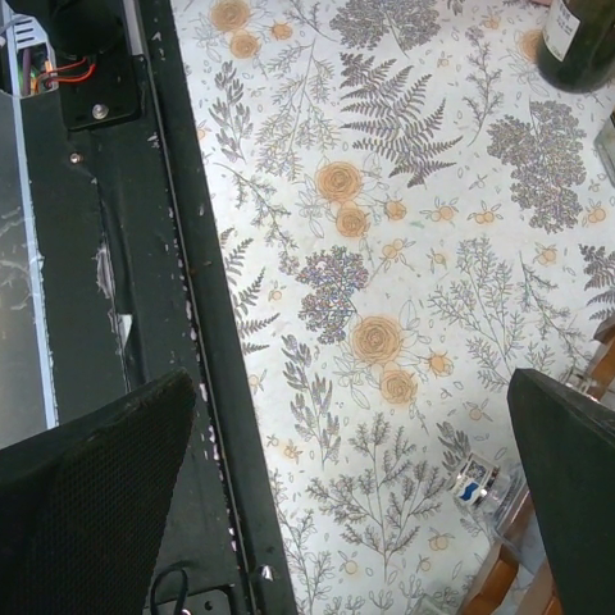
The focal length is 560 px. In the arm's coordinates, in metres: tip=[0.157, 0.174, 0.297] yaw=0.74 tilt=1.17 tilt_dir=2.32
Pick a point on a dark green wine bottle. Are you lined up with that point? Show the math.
Dark green wine bottle: at (590, 26)
Going straight down, the gripper lands at: (367, 447)
Gap right in the picture: about 0.181 m
Gap up in the picture: about 0.317 m
Picture right, in the arm's axes = (cos(yaw), sin(yaw)) = (cos(0.74), sin(0.74)) = (0.738, 0.674)
Picture up, in the arm's axes = (-sin(yaw), cos(yaw)) = (-0.674, 0.738)
Move = gap right * picture right + gap up * picture up = 0.181 * (0.738, 0.674) + 0.317 * (-0.674, 0.738) = (-0.080, 0.356) m
New position = tip + move = (0.157, 0.174) + (-0.080, 0.356) = (0.077, 0.530) m
Distance to move = sqrt((-0.080)^2 + 0.356^2) = 0.365 m
Lined up (within 0.02 m)? 0.365 >= 0.02, so no
